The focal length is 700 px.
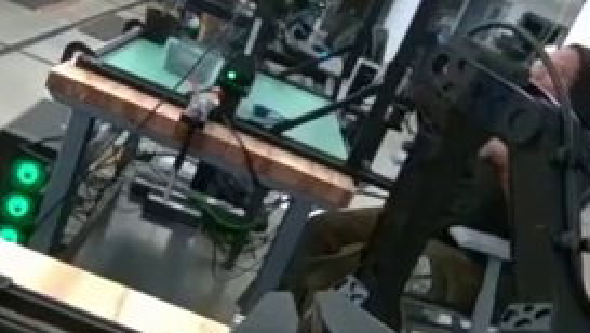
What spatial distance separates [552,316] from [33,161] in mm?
1872

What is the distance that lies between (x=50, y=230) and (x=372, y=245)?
146.1 centimetres

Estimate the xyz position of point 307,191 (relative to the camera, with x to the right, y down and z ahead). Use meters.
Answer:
(0.027, 0.060, 1.665)

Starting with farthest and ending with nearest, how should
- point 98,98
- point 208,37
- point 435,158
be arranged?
point 208,37, point 98,98, point 435,158

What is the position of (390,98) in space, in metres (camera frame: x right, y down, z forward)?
(0.228, -0.165, 1.747)

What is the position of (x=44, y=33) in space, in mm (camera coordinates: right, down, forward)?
(-1933, -1021, 5316)

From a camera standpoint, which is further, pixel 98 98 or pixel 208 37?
pixel 208 37

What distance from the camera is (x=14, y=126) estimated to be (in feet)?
7.01

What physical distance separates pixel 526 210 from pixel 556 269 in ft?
0.16

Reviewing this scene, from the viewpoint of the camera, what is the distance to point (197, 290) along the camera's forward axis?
2564 mm

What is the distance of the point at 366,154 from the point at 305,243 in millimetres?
296

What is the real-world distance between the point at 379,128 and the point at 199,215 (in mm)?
1180

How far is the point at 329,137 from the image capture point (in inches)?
77.65

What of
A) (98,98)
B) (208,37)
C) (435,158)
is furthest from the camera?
(208,37)

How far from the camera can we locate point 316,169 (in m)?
1.71

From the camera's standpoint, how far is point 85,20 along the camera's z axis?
575.6 centimetres

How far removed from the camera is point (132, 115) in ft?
5.34

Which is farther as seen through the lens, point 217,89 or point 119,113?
point 217,89

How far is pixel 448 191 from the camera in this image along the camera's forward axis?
2.043 ft

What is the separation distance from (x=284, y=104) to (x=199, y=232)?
1078 millimetres

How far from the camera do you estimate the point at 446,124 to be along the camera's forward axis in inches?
23.63

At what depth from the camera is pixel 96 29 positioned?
5.63 metres
